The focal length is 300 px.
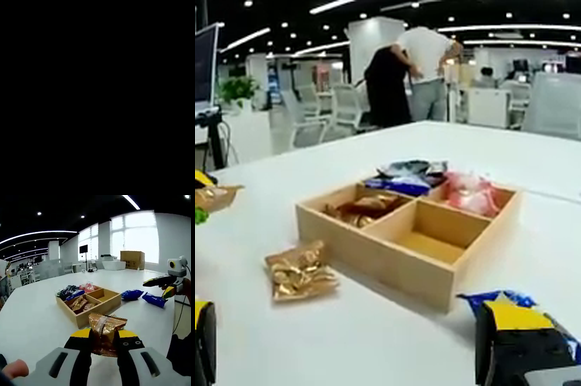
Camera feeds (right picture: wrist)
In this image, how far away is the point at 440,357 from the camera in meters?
0.193

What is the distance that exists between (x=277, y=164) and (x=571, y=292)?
0.654m

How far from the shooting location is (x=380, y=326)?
226mm

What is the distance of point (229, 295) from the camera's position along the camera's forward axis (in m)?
0.247

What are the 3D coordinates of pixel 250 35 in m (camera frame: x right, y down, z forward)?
(-2.515, -2.956, 4.571)

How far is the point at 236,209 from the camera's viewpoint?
1.425ft

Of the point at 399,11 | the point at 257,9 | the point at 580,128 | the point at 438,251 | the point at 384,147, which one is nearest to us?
the point at 438,251

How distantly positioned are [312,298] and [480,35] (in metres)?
6.311

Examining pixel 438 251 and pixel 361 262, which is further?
pixel 438 251

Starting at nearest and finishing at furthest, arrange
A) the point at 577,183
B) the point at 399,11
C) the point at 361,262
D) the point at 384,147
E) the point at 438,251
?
the point at 361,262, the point at 438,251, the point at 577,183, the point at 384,147, the point at 399,11

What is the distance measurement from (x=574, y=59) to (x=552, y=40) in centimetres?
66.0

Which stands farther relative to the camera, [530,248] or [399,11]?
[399,11]

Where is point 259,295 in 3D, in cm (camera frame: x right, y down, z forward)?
(-12.0, 10.0, 25.3)

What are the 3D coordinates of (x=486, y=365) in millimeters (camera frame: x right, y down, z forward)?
(35, 59, 85)

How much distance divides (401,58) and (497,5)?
12.234ft

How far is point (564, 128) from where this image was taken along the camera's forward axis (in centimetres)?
115.2

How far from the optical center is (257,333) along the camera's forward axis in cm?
20.7

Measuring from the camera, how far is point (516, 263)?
0.297 metres

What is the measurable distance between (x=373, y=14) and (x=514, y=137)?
5.214 metres

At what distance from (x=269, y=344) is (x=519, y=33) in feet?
21.721

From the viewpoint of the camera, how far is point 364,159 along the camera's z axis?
27.57 inches

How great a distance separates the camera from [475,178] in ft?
1.233

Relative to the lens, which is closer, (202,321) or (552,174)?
(202,321)
